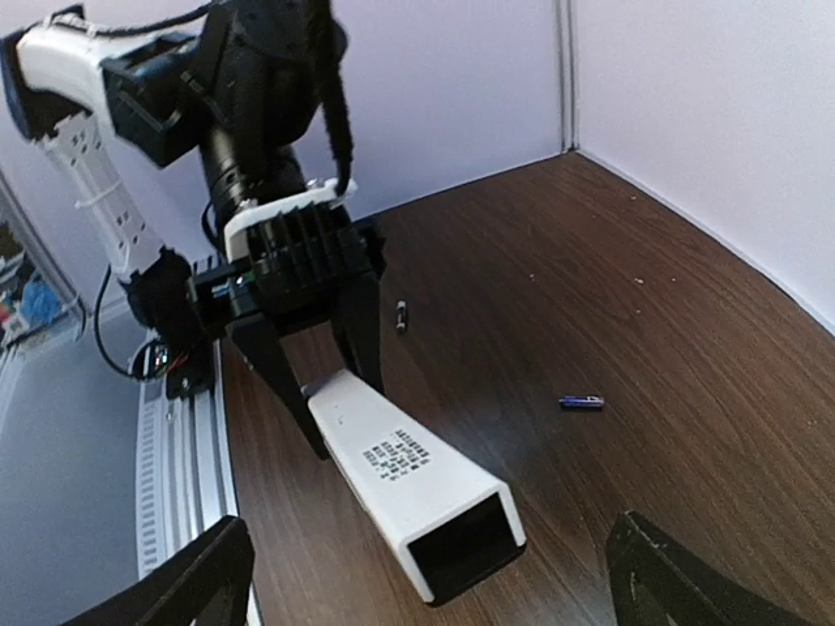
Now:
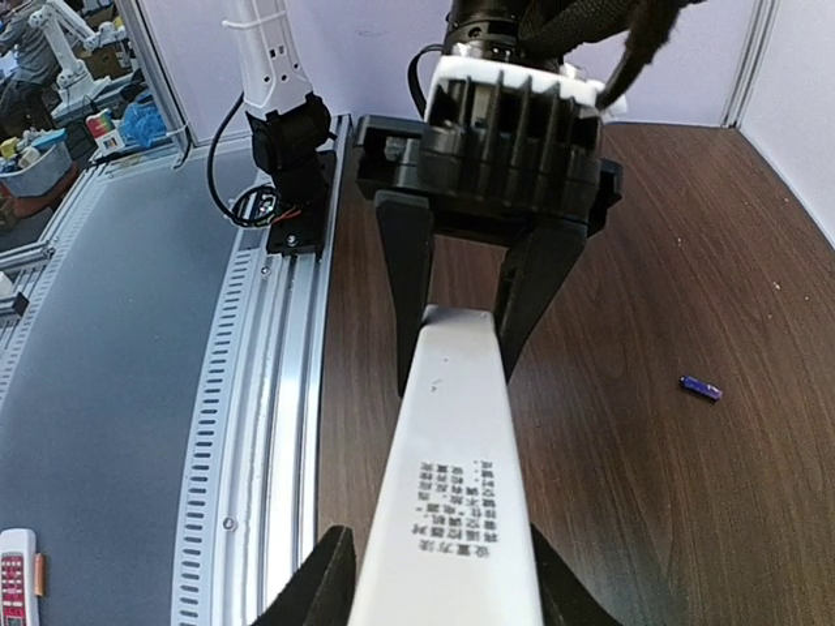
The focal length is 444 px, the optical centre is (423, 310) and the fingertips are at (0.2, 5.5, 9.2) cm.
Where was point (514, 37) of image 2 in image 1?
[256, 170]
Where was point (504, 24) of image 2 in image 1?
[245, 164]
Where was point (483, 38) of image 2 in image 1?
[239, 180]
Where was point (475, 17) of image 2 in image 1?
[226, 165]
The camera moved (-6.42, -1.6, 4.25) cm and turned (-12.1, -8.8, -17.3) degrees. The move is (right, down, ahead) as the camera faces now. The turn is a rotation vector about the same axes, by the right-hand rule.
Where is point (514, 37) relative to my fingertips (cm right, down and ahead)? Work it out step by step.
In image 1: (256, 170)
Lens distortion: too large to triangulate
Depth ≈ 15.3 cm
Right of the camera ≈ 3.7 cm
Down from the camera ≈ -11.0 cm
From the fingertips = (right, down, depth) − fingertips = (3.7, -11.0, 15.3) − (0.2, 5.5, 9.2) = (3.5, -16.5, 6.1) cm
If I closed now, would that point be between the fingertips? no
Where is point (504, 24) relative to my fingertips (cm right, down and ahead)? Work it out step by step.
In image 1: (245, 164)
Lens distortion: too large to triangulate
Depth ≈ 15.2 cm
Right of the camera ≈ 3.3 cm
Down from the camera ≈ -11.6 cm
From the fingertips = (right, down, depth) − fingertips = (3.3, -11.6, 15.2) − (0.2, 5.5, 9.2) = (3.1, -17.1, 6.0) cm
If I closed now, would that point be between the fingertips? no
